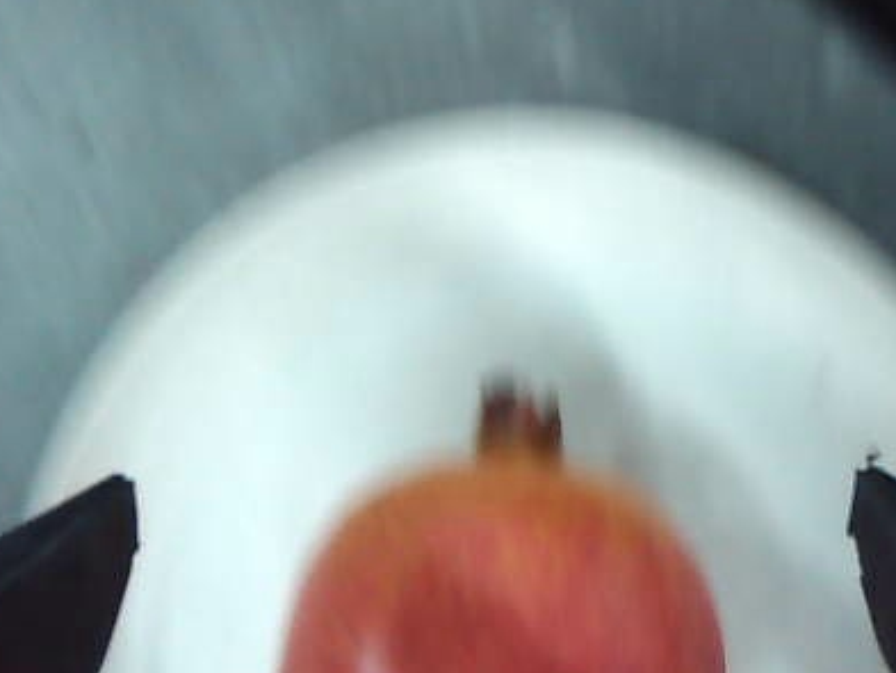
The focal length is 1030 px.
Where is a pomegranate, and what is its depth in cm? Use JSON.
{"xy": [500, 651], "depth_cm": 14.8}
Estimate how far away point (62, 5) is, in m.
0.28
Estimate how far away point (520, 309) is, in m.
0.23
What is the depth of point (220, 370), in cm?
23.0
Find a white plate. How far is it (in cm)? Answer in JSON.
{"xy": [318, 306], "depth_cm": 23.0}
